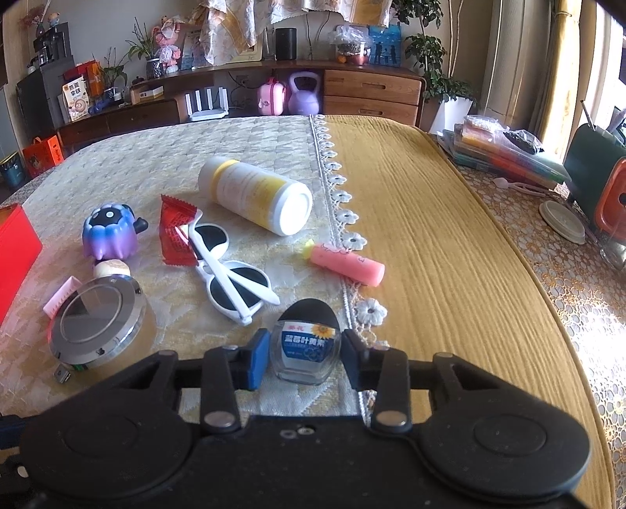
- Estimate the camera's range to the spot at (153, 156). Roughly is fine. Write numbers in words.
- Thirty-seven centimetres
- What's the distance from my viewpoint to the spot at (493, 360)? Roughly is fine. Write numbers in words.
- Sixteen centimetres
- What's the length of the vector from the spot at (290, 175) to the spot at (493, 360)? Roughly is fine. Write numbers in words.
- Twenty-seven centimetres
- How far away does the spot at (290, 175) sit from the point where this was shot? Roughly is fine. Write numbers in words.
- Thirty-one centimetres
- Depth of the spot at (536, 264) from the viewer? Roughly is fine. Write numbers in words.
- Twenty-two centimetres
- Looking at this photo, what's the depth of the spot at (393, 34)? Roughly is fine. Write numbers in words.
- One hundred twenty-one centimetres
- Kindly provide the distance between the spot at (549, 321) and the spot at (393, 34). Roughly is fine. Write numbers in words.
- One hundred seventy-five centimetres
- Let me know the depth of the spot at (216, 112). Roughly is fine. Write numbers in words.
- One hundred fifty-one centimetres
